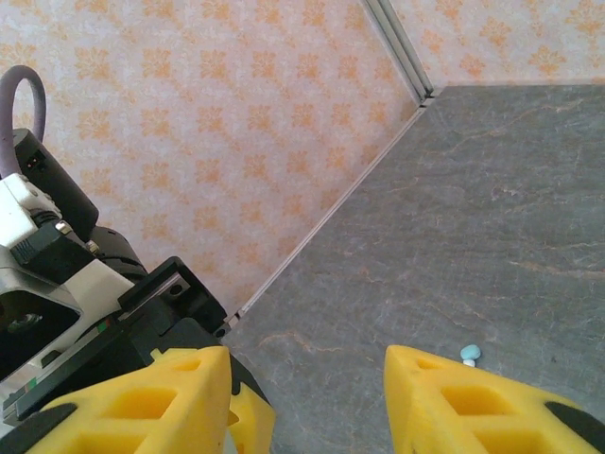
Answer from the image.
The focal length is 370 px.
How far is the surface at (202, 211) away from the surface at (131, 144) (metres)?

0.17m.

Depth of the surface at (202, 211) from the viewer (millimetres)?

720mm.

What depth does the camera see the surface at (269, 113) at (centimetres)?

72cm.

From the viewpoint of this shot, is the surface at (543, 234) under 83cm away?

Yes.

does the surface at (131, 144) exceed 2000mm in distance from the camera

No.

